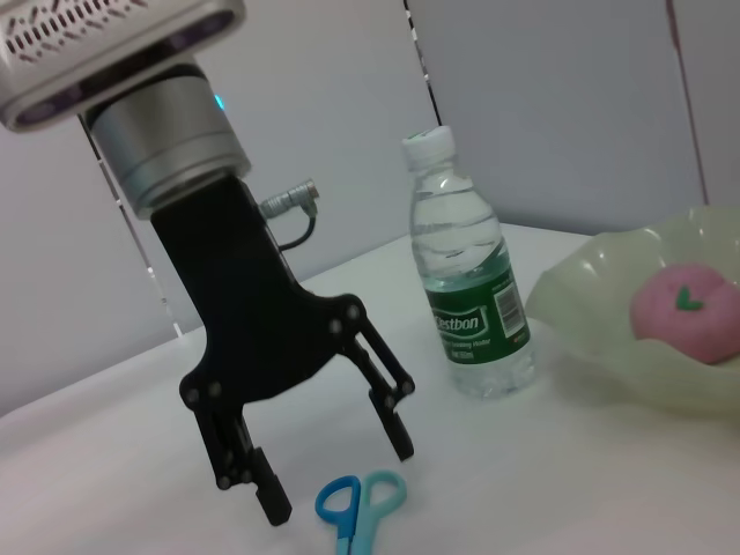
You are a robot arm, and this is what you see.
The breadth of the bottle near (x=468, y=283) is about 5.9 cm.
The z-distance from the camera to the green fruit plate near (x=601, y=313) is 48.2 cm.
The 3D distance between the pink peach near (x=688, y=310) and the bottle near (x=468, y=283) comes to 12.8 cm.
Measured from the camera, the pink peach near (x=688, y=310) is 41.5 cm away.
